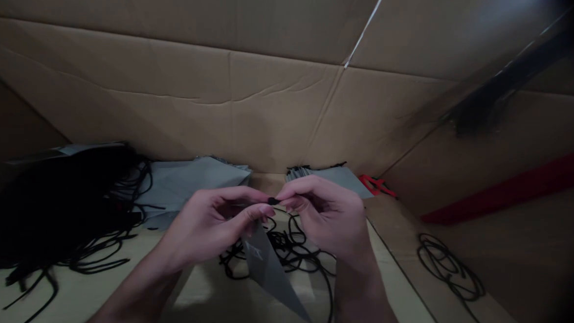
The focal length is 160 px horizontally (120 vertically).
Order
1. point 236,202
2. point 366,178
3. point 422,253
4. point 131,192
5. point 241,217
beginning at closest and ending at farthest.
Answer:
point 241,217
point 236,202
point 131,192
point 422,253
point 366,178

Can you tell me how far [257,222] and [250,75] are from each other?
0.40 meters

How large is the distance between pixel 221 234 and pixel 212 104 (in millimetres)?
398

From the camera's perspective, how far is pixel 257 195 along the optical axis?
0.18m

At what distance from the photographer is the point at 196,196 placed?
0.14 m

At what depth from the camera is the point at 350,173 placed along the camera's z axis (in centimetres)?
58.1

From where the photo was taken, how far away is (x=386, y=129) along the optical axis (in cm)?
51.9

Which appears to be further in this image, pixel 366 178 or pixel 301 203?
pixel 366 178

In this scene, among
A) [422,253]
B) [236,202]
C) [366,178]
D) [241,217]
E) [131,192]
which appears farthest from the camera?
[366,178]

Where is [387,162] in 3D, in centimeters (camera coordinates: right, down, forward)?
(39.3, 0.8, 65.9)

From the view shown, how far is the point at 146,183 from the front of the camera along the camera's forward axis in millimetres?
376

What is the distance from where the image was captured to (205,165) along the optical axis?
46.0cm

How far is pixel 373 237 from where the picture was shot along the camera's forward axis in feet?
1.49

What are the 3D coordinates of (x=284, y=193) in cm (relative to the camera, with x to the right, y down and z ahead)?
(-0.3, 4.5, 16.3)

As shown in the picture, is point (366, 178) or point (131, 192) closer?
point (131, 192)

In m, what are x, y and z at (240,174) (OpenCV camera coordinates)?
(-0.139, 0.053, 0.450)

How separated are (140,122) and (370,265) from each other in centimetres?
60.1

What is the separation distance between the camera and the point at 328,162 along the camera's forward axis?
619 millimetres

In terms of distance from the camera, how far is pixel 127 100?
0.34m

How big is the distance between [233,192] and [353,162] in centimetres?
56.2

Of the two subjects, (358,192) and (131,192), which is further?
(358,192)

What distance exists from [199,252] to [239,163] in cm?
44.9

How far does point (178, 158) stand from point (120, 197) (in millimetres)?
218
